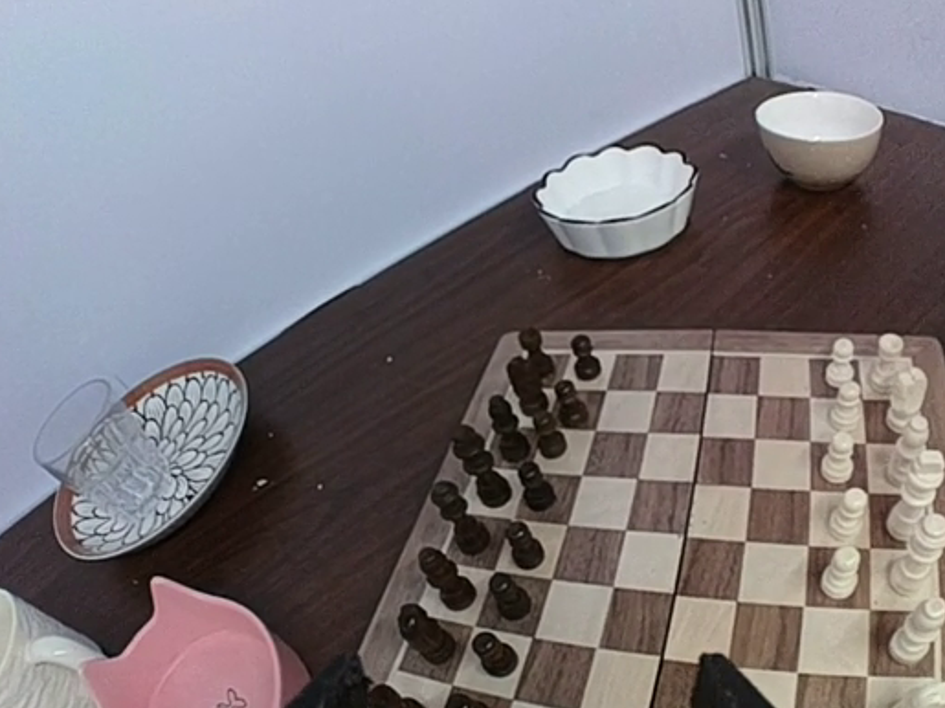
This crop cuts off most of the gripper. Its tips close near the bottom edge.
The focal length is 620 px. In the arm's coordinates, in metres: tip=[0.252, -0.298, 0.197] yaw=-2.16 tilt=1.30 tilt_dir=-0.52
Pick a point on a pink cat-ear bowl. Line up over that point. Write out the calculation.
Pink cat-ear bowl: at (204, 677)
Spot straight below the gripper: below the picture
Gap right in the picture ≈ -0.239 m
Gap up in the picture ≈ 0.069 m
Picture right, in the arm's axes = (cos(yaw), sin(yaw)) = (cos(-2.16), sin(-2.16)) = (-0.556, -0.831)
Picture up, in the arm's axes = (-sin(yaw), cos(yaw)) = (0.831, -0.556)
Move = gap right × picture right + gap up × picture up = -0.239 × (-0.556, -0.831) + 0.069 × (0.831, -0.556) = (0.190, 0.160) m
New position = tip + move = (0.252, -0.298) + (0.190, 0.160) = (0.442, -0.138) m
Length of the move = √(0.190² + 0.160²) = 0.248 m
Lined up before moving (within 0.02 m)? 0.248 ≥ 0.02, so no
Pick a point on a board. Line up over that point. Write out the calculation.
Board: at (685, 540)
Spot straight below the gripper: below the picture
Gap right in the picture ≈ 0.036 m
Gap up in the picture ≈ 0.120 m
Picture right, in the arm's axes = (cos(yaw), sin(yaw)) = (cos(-2.16), sin(-2.16)) = (-0.556, -0.831)
Picture up, in the arm's axes = (-sin(yaw), cos(yaw)) = (0.831, -0.556)
Move = gap right × picture right + gap up × picture up = 0.036 × (-0.556, -0.831) + 0.120 × (0.831, -0.556) = (0.080, -0.097) m
New position = tip + move = (0.252, -0.298) + (0.080, -0.097) = (0.332, -0.395) m
Length of the move = √(0.080² + (-0.097)²) = 0.126 m
Lined up before moving (within 0.02 m)? 0.126 ≥ 0.02, so no
